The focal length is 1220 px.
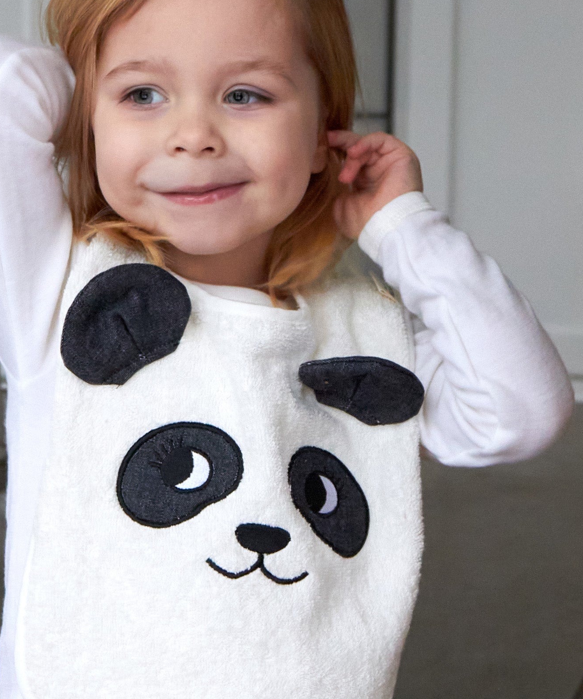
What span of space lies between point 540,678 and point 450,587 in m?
0.22

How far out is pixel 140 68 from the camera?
0.81 metres

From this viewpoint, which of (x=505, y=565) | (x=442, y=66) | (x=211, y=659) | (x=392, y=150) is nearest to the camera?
(x=211, y=659)

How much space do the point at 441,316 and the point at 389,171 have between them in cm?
13

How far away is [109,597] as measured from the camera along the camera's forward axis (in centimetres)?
78

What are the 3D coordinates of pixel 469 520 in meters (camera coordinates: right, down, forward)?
(0.22, 0.21, 1.50)

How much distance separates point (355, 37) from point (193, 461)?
2.26 m

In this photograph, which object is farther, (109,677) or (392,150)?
(392,150)

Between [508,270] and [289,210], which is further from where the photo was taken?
[508,270]

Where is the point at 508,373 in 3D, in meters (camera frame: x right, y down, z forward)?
(0.15, 0.02, 0.83)

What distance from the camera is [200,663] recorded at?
2.51 ft

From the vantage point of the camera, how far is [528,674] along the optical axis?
3.51ft

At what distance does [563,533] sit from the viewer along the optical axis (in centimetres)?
145

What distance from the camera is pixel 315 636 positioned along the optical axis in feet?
2.60

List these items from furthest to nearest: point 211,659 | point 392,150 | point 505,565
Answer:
point 505,565, point 392,150, point 211,659

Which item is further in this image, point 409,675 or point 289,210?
point 409,675

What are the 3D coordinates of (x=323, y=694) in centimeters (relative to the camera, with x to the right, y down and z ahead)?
(2, 22, 79)

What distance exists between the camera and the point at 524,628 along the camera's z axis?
3.85ft

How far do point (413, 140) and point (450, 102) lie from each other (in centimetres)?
12

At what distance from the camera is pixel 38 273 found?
83cm

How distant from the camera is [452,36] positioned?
9.40 ft

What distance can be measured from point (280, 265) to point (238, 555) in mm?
242

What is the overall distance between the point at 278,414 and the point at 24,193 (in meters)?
0.22
